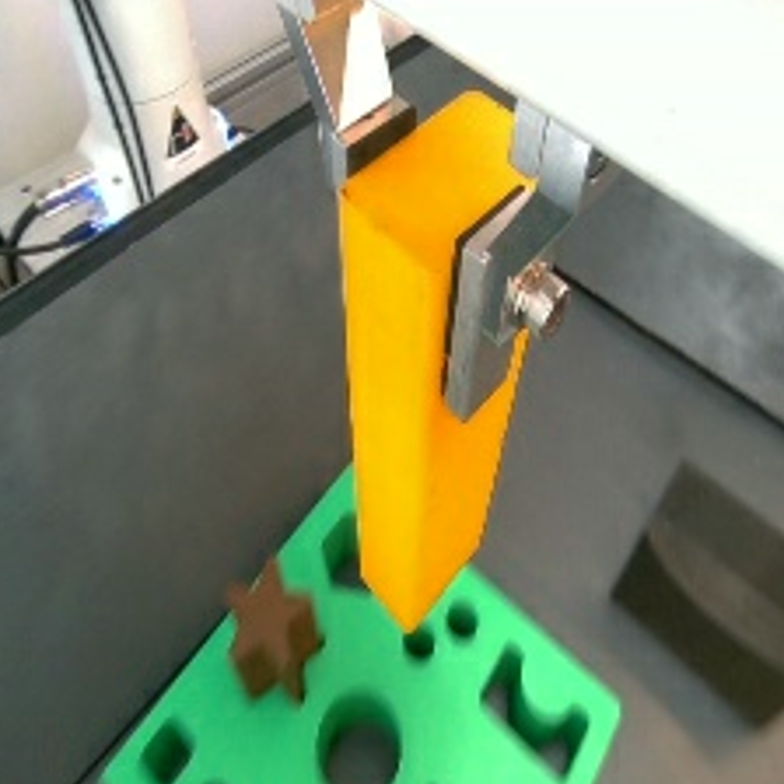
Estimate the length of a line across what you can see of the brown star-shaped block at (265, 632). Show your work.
Actual span ≈ 5.3 cm
Opposite edges: (234, 634), (318, 629)
Apparent span = √((318 − 234)² + (634 − 629)²) = 84 px
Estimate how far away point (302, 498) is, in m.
0.455
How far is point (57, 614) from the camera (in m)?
0.360
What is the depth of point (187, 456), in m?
0.405
